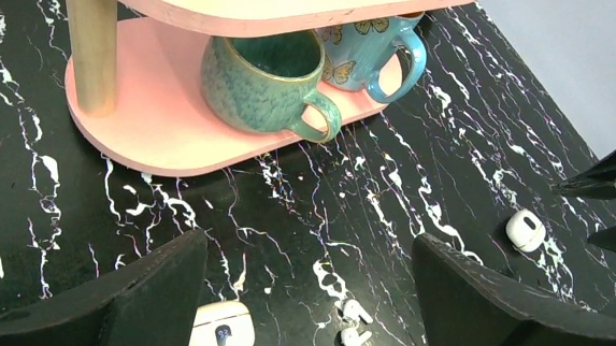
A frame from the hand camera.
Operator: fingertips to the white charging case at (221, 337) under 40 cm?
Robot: Yes.
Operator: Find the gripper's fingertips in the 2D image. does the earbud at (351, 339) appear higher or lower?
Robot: Lower.
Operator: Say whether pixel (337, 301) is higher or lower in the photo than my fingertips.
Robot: Lower.
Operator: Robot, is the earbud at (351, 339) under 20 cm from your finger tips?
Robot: No.
